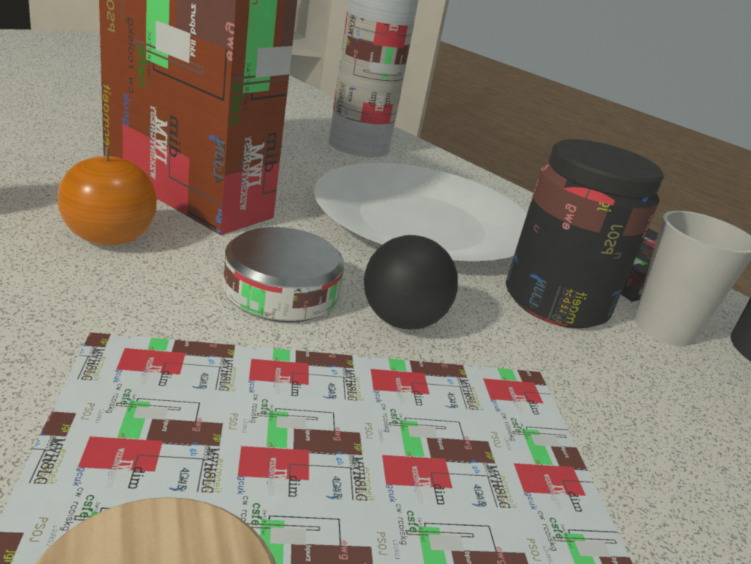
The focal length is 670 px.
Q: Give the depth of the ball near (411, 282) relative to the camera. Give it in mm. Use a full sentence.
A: The distance from the camera to the ball near (411, 282) comes out to 437 millimeters.
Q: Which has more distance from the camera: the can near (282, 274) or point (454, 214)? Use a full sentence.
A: Between point (454, 214) and the can near (282, 274), the more distant from the lens is point (454, 214).
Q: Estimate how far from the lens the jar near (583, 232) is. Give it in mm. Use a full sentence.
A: The distance between the lens and the jar near (583, 232) is 477 millimeters.
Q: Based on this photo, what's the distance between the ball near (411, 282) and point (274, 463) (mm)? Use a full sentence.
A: The direct distance between the ball near (411, 282) and point (274, 463) works out to 151 millimeters.
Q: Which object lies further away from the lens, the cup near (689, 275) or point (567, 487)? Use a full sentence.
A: Of the cup near (689, 275) and point (567, 487), the one farther from the camera is the cup near (689, 275).
